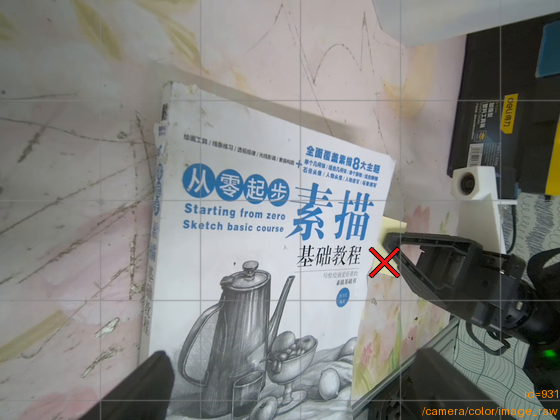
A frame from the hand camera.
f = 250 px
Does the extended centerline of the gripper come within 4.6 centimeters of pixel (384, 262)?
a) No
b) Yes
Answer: a)
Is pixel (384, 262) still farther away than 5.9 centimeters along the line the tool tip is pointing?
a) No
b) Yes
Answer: b)
